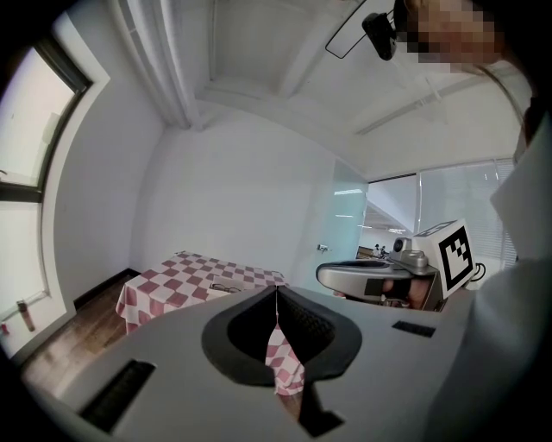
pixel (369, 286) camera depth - 0.108 m.
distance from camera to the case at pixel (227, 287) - 0.559 m.
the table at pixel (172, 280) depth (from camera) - 0.478 m.
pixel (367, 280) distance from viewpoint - 0.110 m.
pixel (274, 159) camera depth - 1.598 m.
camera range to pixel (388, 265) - 0.129 m.
